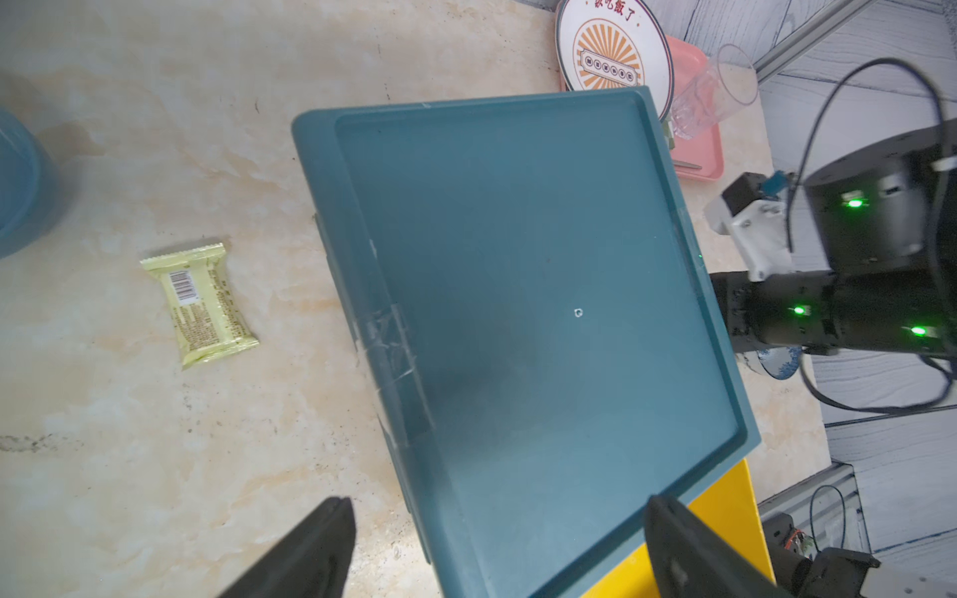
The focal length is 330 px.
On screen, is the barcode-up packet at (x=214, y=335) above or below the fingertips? Above.
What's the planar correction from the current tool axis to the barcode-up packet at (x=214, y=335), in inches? 8.8in left and 1.9in down.
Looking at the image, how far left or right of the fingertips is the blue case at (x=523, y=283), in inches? 0.6in right.
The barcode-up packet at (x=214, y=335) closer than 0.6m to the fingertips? Yes.
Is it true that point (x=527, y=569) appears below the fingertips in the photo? Yes.
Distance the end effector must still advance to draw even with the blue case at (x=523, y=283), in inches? About 2.9in.
